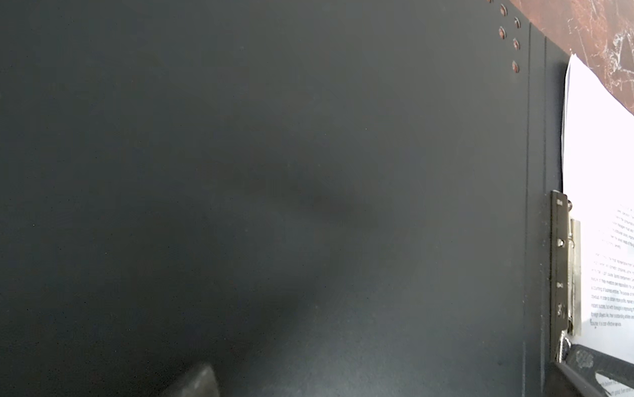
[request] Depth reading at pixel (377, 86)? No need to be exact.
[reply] 14 cm.
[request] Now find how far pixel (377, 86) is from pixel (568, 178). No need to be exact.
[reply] 16 cm.
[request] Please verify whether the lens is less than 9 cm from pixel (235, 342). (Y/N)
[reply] N.
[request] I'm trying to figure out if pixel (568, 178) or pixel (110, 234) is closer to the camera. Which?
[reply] Pixel (110, 234).
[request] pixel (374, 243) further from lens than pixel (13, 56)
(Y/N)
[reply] Y.
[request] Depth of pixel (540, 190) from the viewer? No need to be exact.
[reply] 19 cm.
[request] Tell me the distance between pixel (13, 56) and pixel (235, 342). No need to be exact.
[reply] 9 cm.
